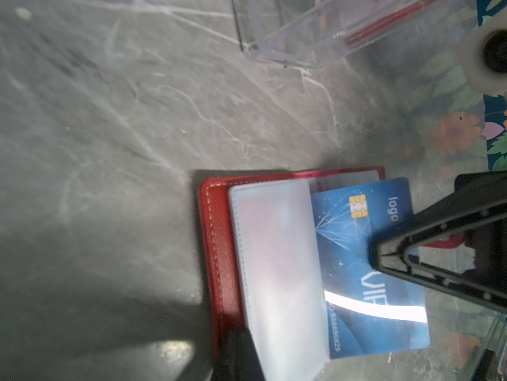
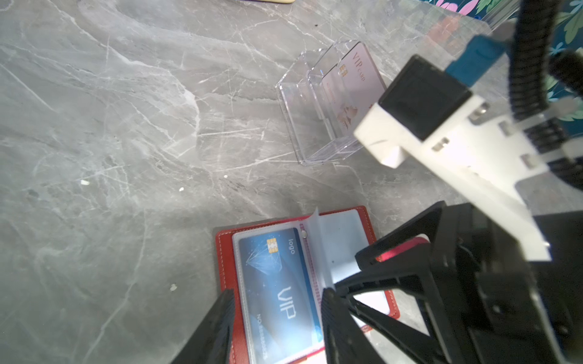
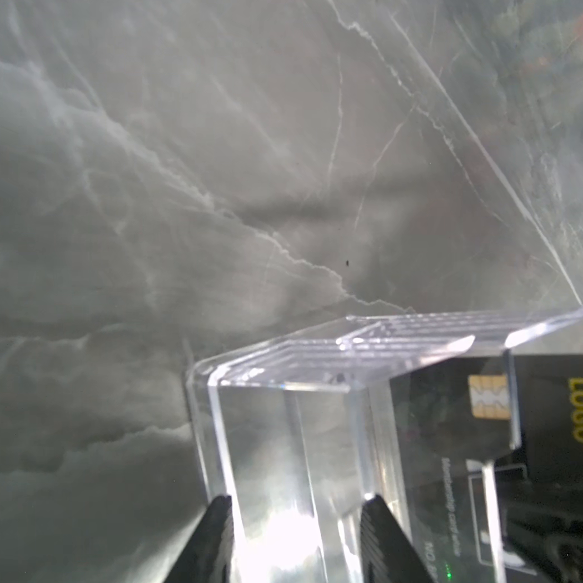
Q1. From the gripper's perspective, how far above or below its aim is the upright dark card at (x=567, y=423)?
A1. 23 mm up

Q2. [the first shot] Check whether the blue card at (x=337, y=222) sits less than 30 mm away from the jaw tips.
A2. No

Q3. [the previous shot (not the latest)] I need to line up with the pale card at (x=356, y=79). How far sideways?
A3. 83 mm to the right

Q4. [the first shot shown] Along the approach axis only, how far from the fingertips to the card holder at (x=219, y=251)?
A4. 17 mm

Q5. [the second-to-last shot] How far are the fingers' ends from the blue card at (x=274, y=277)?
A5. 87 mm

